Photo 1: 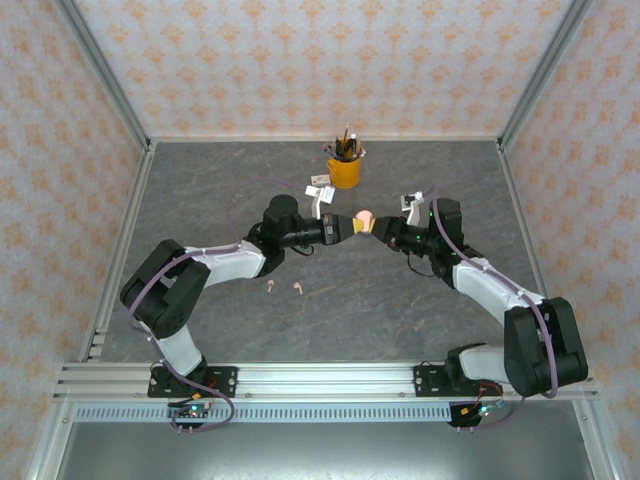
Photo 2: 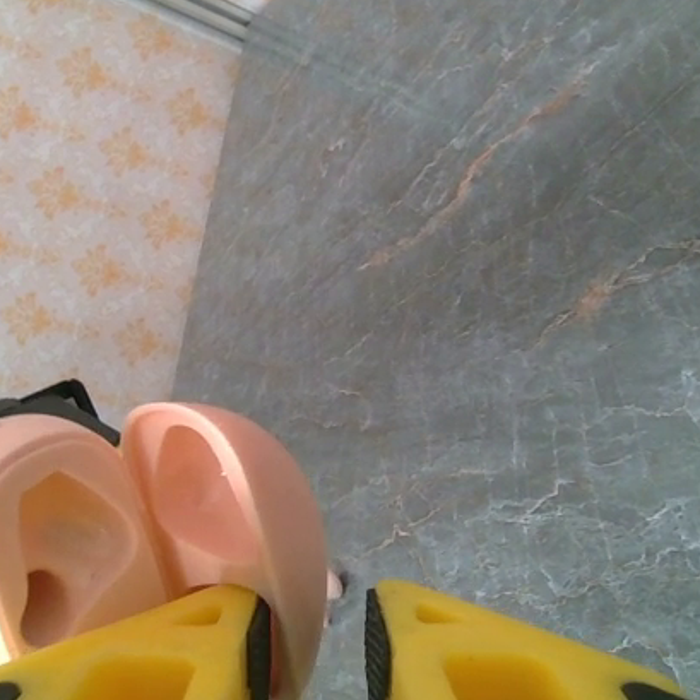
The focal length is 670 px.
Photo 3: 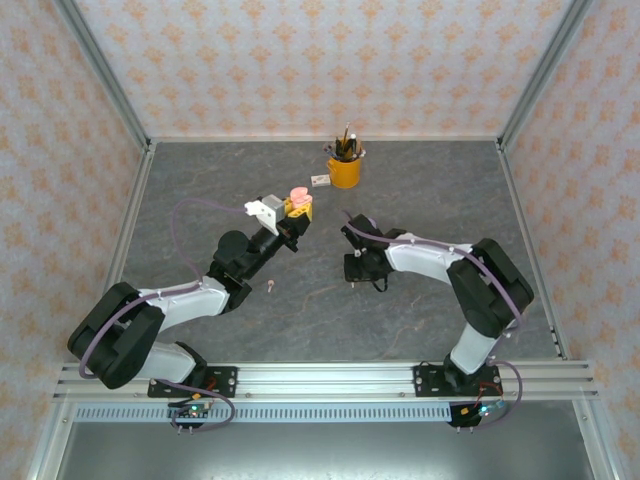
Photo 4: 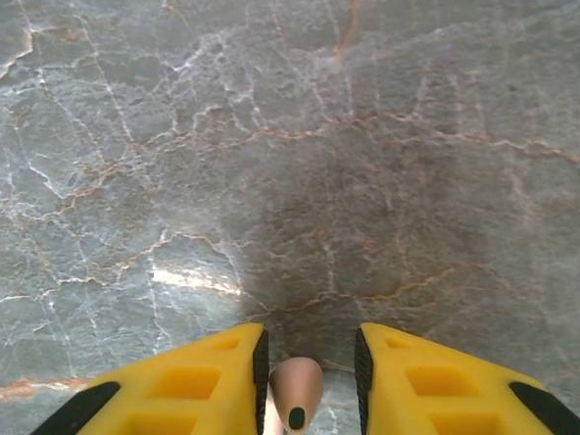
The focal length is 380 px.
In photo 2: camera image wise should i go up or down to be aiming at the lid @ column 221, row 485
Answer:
up
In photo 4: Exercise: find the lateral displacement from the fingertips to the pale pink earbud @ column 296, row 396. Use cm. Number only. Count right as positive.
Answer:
-0.4
